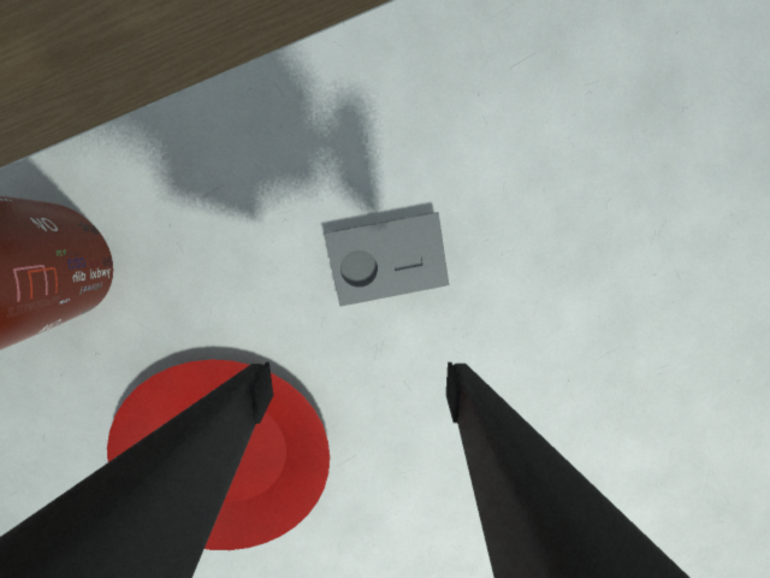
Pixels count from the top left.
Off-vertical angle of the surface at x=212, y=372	77 deg
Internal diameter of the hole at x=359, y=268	2.7 cm
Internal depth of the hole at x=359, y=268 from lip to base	0.9 cm
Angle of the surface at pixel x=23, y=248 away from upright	3 deg
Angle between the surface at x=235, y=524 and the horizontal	15 deg
